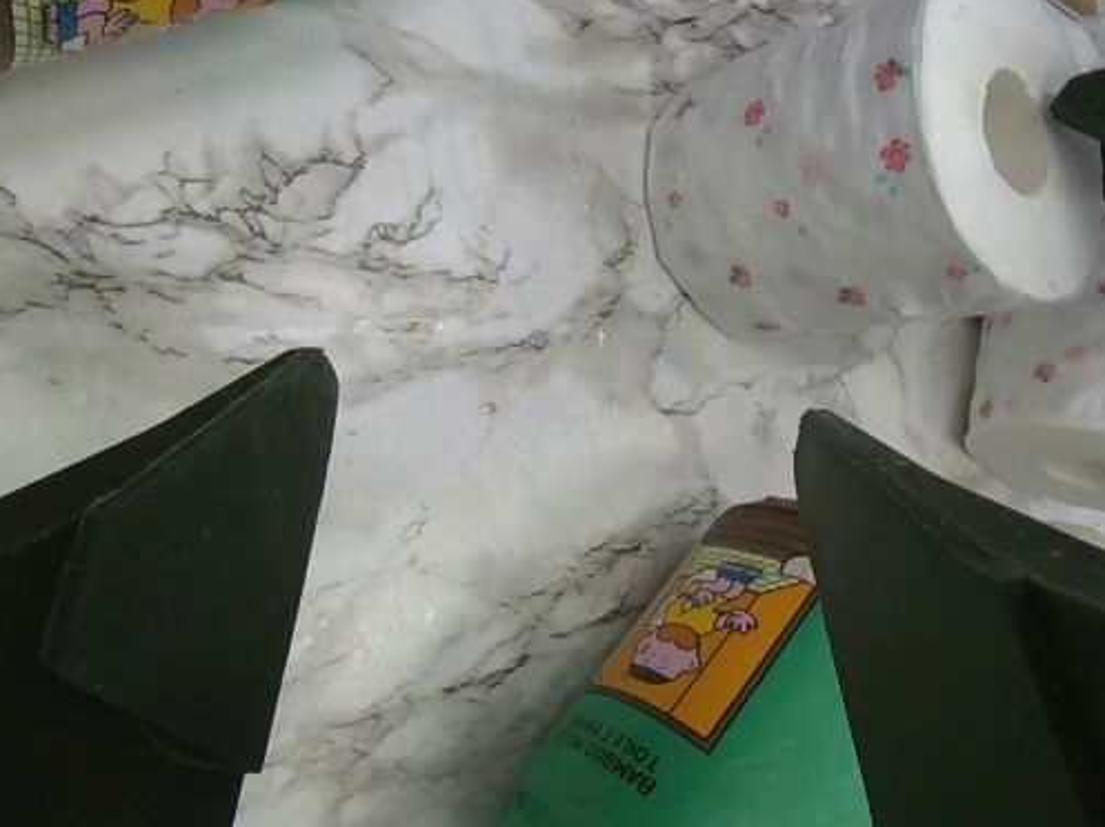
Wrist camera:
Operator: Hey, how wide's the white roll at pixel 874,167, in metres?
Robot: approx. 0.095 metres
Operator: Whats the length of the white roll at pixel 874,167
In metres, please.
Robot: approx. 0.133 metres
